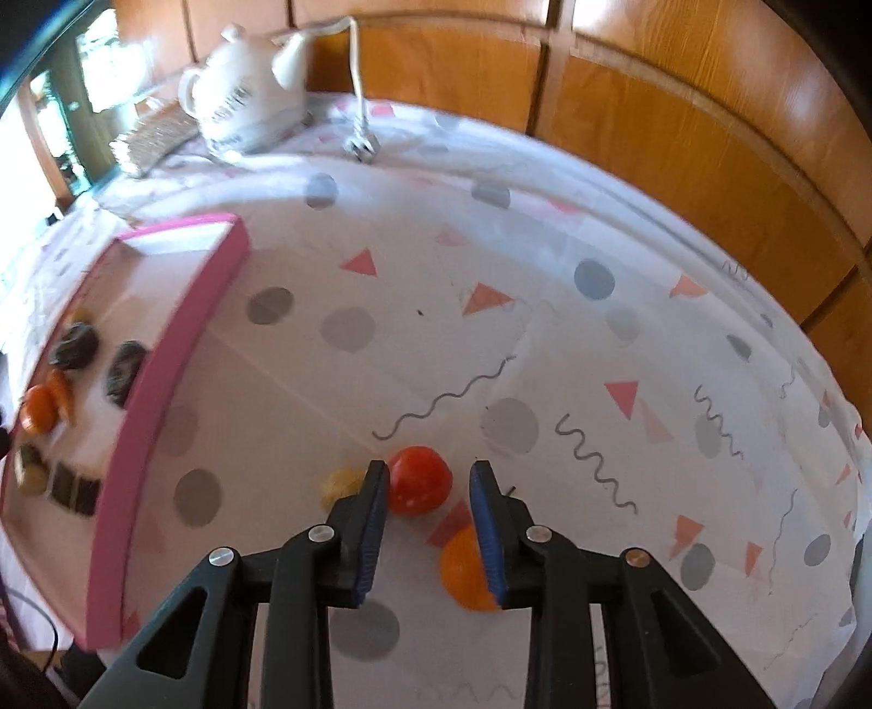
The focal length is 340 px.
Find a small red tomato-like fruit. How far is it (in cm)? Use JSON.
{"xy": [422, 478], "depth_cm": 13.1}
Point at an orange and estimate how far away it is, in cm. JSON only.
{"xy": [461, 569], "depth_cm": 10.9}
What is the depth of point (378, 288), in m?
0.199
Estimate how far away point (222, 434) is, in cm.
15.0
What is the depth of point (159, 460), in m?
0.139
